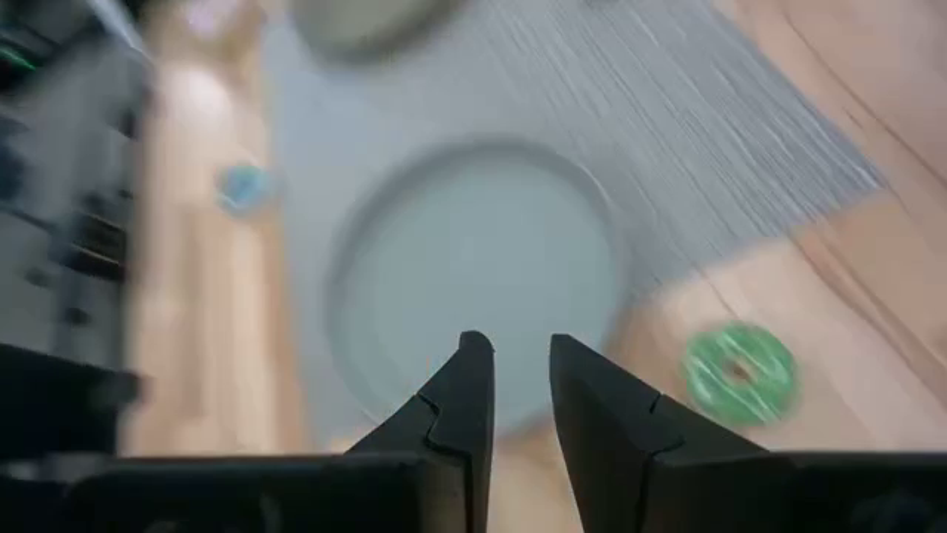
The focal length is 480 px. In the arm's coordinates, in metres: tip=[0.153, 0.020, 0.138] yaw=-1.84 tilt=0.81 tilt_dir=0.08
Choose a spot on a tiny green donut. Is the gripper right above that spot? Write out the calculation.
Tiny green donut: at (737, 360)
Where the gripper would land: (598, 415)
Offset right in the picture ~ 0.068 m
Offset up in the picture ~ 0.022 m
Picture right, in the arm's axes = (cos(yaw), sin(yaw)) = (cos(-1.84), sin(-1.84)) = (-0.266, -0.964)
Picture up, in the arm's axes = (-sin(yaw), cos(yaw)) = (0.964, -0.266)
Move = offset right * picture right + offset up * picture up = 0.068 * (-0.266, -0.964) + 0.022 * (0.964, -0.266) = (0.003, -0.071) m
Target = tip + move = (0.153, 0.020) + (0.003, -0.071) = (0.156, -0.051) m
Length of the move = sqrt(0.003**2 + (-0.071)**2) = 0.071 m
Lined up (within 0.02 m)? 0.071 >= 0.02, so no
